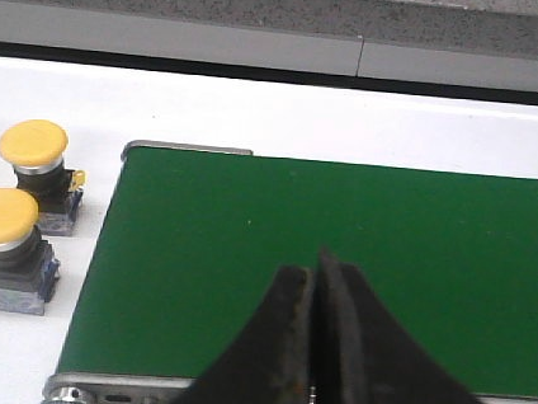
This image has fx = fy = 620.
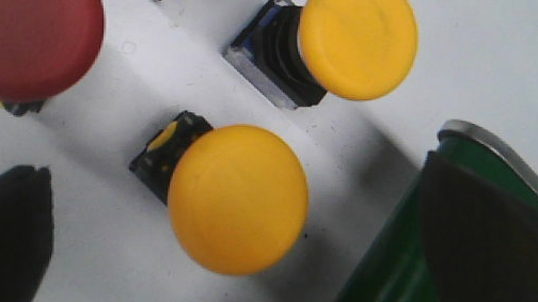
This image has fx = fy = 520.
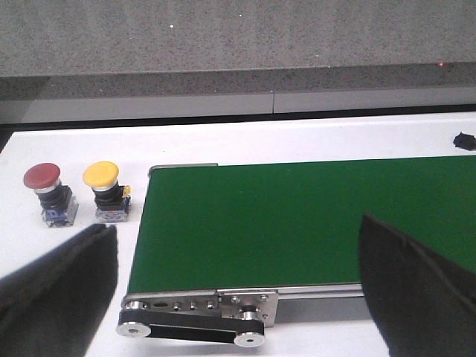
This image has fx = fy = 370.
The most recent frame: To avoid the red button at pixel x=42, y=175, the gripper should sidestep right.
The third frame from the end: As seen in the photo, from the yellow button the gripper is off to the right.
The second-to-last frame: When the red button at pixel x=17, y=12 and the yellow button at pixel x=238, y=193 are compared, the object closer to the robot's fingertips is the yellow button.
